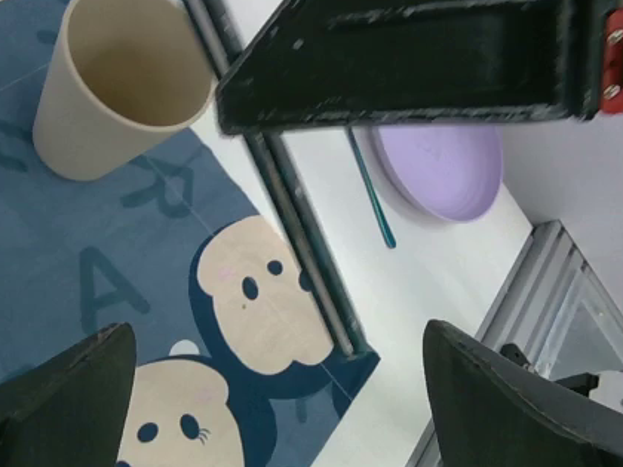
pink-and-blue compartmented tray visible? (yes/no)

no

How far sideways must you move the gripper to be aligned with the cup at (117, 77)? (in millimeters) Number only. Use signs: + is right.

-106

